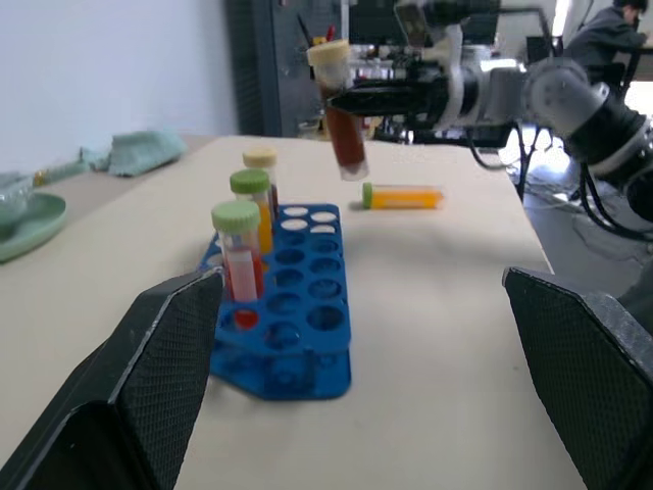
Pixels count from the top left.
Less than 70cm between the lens and the spot at pixel 591,184? Yes
State how much farther from the camera the spot at pixel 322,101 is than the spot at pixel 251,421. Approx. 9.5cm
How far is it from the spot at pixel 401,80 over to the spot at pixel 251,421? Approx. 30.0cm
Where along the depth axis is the spot at pixel 401,80, counting from the camera? Approx. 35.0cm
What distance separates the spot at pixel 574,86 from the camera? Approx. 35.4cm
What distance separates the spot at pixel 438,270 from the camera? Approx. 41.9cm
depth of the spot at pixel 284,411 Approx. 27.3cm
